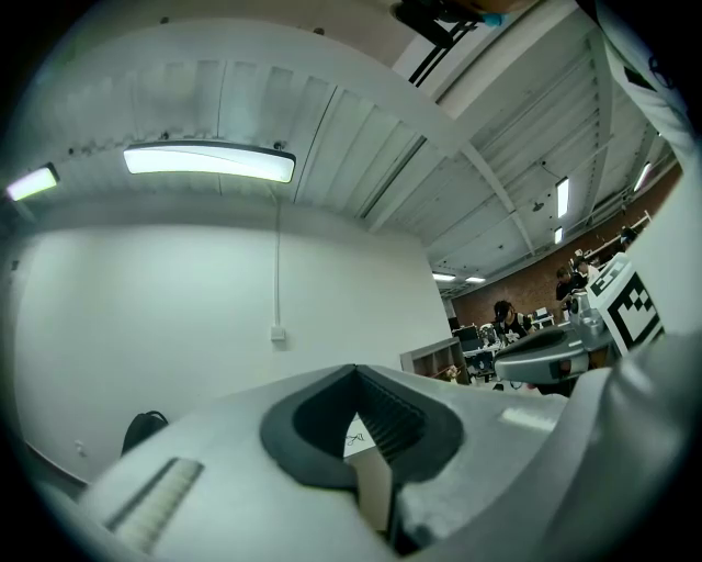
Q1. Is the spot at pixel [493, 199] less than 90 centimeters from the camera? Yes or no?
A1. No

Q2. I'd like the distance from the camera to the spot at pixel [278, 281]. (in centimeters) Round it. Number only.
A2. 115

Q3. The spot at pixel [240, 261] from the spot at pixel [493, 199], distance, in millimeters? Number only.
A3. 3054

